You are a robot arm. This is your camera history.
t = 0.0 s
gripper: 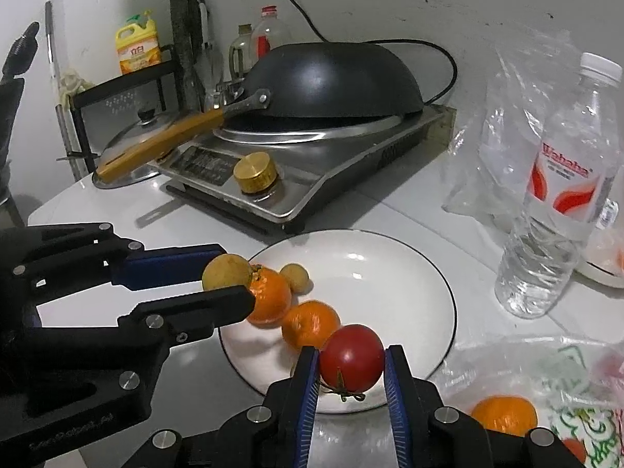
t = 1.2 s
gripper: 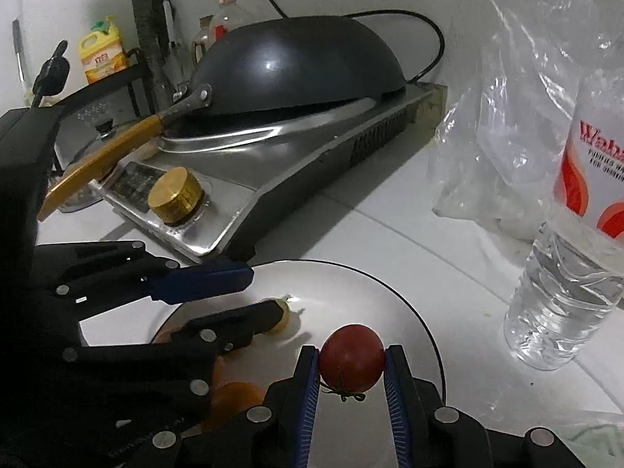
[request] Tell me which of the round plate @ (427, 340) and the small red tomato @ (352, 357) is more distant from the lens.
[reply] The round plate
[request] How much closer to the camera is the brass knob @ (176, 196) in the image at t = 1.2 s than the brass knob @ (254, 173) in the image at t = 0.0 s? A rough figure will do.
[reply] 0.08m
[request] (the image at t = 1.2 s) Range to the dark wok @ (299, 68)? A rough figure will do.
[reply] About 0.28m
